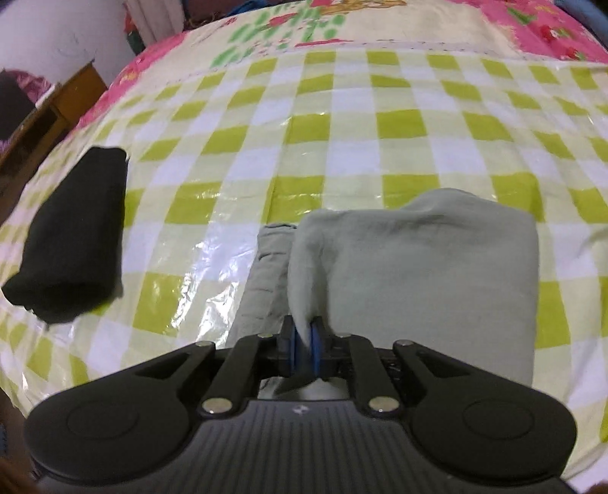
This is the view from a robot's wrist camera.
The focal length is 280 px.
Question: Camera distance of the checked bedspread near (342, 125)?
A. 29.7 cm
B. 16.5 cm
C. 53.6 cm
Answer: A. 29.7 cm

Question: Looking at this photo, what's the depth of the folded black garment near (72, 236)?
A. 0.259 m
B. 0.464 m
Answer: A. 0.259 m

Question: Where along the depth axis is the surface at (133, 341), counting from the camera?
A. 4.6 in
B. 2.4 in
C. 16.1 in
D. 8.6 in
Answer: D. 8.6 in

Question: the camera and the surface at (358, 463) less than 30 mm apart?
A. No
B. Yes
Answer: A. No

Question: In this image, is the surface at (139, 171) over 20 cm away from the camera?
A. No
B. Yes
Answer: B. Yes

